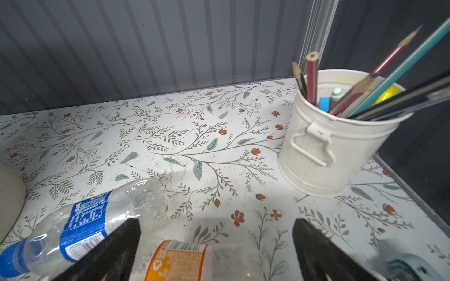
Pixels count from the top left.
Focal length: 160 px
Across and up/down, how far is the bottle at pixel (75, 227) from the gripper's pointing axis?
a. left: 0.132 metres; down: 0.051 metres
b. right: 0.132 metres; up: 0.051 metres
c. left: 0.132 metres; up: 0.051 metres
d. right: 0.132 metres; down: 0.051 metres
a
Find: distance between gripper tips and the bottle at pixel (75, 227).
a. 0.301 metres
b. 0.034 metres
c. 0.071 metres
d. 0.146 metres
d
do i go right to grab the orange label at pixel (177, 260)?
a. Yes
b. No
b
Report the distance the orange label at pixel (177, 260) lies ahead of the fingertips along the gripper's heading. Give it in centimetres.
0.6 centimetres.
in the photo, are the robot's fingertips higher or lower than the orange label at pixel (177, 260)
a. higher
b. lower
a
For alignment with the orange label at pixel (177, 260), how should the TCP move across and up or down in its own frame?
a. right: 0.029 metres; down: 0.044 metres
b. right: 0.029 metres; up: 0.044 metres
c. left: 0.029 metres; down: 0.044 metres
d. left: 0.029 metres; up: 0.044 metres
c
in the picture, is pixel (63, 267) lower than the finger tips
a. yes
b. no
a
